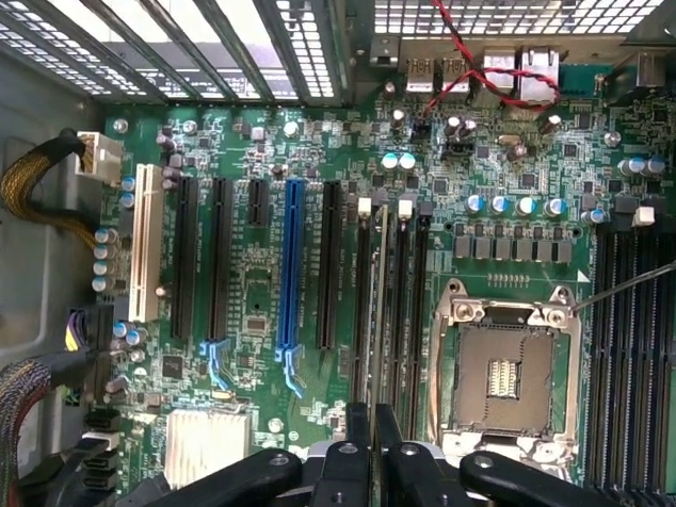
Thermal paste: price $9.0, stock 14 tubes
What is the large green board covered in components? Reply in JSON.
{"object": "motherboard"}
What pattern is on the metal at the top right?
A grid of holes
Camera-to-point x=512, y=354 range? [cm]
about 22.1 centimeters
What's the range from the camera to the silver processor socket @ x=513, y=371? [cm]
about 22.2 centimeters
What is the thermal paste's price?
$9.0
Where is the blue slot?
The blue slot is on the green circuit board, between black slots.
